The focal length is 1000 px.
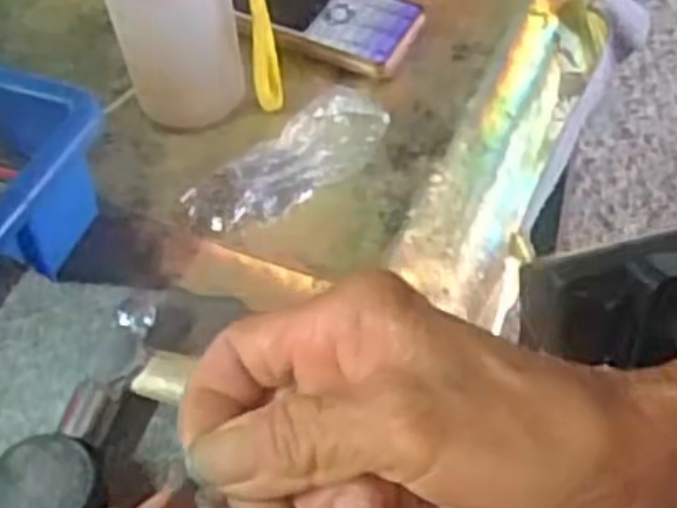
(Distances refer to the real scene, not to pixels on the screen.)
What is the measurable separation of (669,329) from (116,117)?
360mm

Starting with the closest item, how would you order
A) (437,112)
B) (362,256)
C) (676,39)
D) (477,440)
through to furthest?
(477,440) → (362,256) → (437,112) → (676,39)

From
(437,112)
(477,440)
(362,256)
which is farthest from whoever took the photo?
(437,112)

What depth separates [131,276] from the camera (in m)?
0.48

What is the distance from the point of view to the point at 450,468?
0.23 meters

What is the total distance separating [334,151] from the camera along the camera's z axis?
1.637 feet

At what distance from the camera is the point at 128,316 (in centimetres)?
37.6

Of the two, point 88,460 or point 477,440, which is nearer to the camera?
point 477,440

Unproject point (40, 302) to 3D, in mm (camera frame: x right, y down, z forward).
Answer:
(-121, 20, 403)

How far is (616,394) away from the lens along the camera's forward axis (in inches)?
9.68

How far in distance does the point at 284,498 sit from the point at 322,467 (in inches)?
0.61

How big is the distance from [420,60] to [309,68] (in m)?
0.06

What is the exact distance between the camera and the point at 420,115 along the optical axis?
1.745ft

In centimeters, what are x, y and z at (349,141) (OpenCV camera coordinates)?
(0.5, -5.6, 49.8)

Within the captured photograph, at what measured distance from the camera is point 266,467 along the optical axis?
9.92 inches

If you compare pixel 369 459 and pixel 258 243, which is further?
pixel 258 243

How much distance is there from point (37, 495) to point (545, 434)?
0.592 feet

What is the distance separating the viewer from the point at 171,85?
51.0 centimetres

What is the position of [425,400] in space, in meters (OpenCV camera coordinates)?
(0.020, 0.034, 0.237)

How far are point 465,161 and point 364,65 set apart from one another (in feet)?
0.27

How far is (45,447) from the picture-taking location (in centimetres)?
34.3

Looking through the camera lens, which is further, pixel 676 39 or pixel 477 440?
pixel 676 39

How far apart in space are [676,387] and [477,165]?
0.27m
